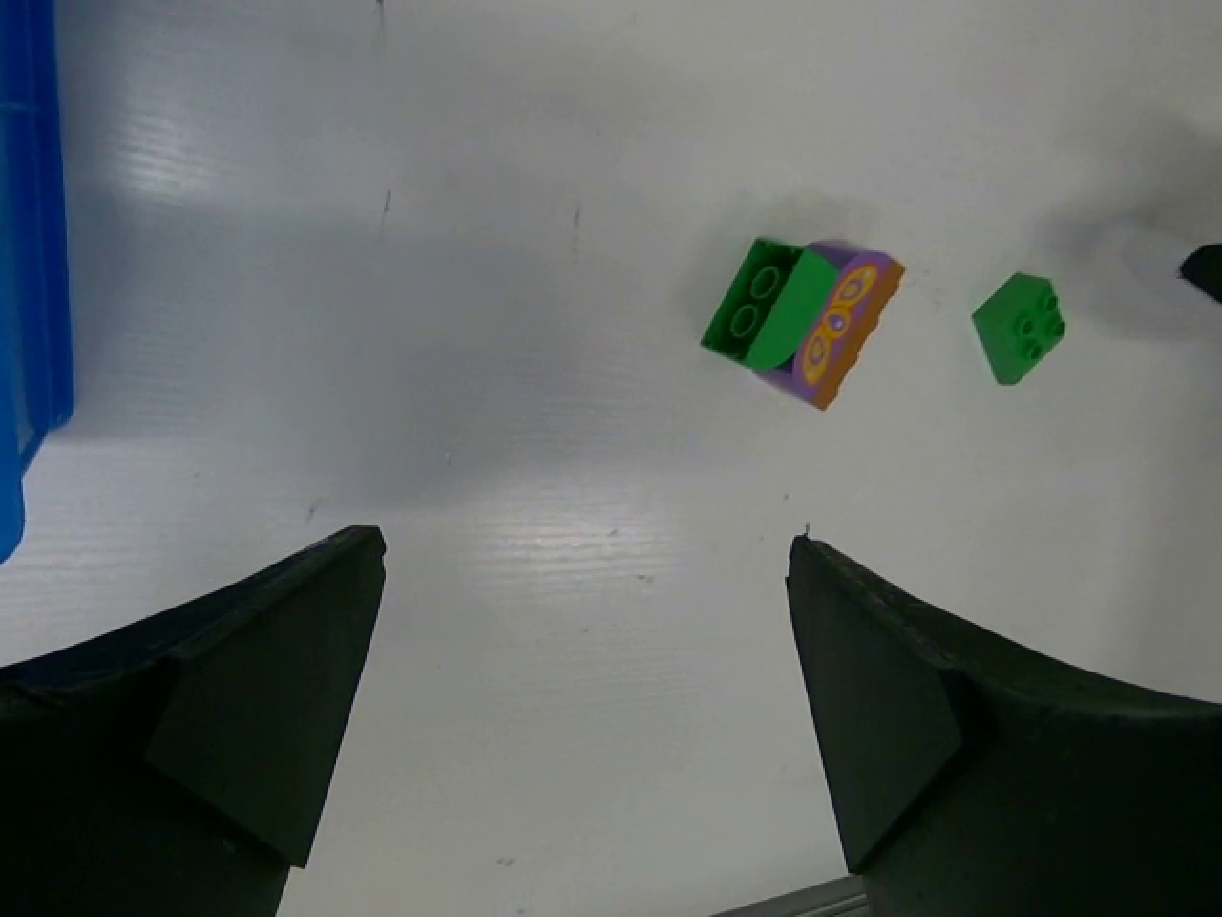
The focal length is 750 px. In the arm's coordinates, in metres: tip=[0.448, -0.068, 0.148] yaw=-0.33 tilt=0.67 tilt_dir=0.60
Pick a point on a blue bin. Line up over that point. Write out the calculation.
Blue bin: at (29, 230)
Going straight down, the gripper lands at: (432, 390)
Offset right in the image: about -0.100 m
Offset up in the image: about 0.057 m
Image right, in the arm's axes = (cos(yaw), sin(yaw)) = (cos(-0.33), sin(-0.33)) = (0.946, -0.324)
Image up, in the arm's axes = (-sin(yaw), cos(yaw)) = (0.324, 0.946)
Move = offset right * image right + offset up * image up = -0.100 * (0.946, -0.324) + 0.057 * (0.324, 0.946) = (-0.076, 0.086) m
Target = tip + move = (0.448, -0.068) + (-0.076, 0.086) = (0.372, 0.018) m
Distance to move = sqrt((-0.076)^2 + 0.086^2) = 0.115 m
Lined up to begin with (within 0.02 m)? 0.115 >= 0.02, so no
